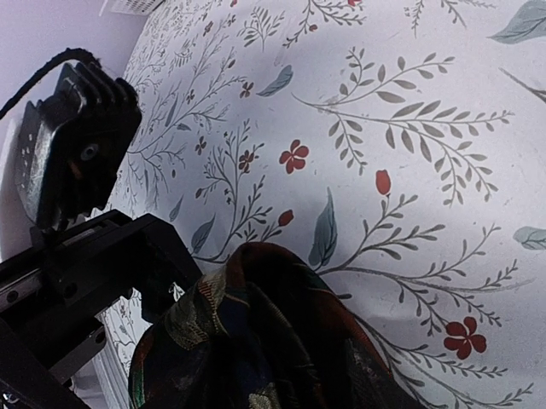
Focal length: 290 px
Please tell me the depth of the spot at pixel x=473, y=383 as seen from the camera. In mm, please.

65 mm.

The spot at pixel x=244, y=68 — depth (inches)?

7 in.

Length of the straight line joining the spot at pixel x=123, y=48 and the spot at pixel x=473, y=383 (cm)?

77 cm.

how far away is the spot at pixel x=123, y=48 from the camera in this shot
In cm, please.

55 cm.

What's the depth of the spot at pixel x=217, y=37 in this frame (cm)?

22 cm.

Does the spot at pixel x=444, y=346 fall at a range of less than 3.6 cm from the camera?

No.

